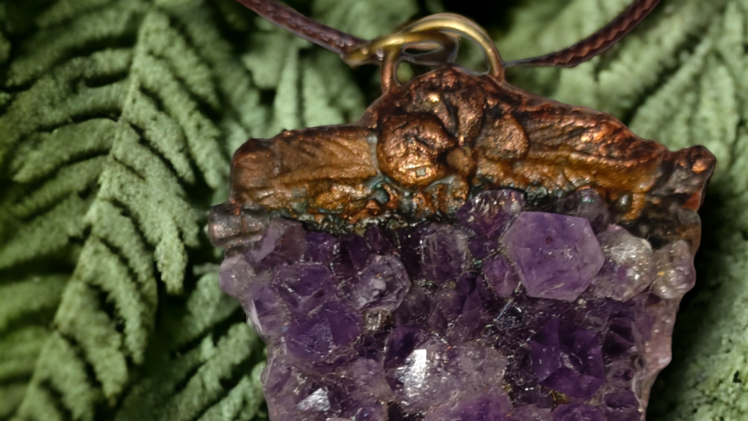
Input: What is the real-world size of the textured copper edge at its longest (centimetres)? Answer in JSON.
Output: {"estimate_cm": 3}
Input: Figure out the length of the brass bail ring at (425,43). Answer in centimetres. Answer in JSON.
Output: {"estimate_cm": 1}
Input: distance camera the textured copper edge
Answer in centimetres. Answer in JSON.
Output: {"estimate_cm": 11}
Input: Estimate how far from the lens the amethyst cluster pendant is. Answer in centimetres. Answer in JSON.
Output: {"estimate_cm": 11}
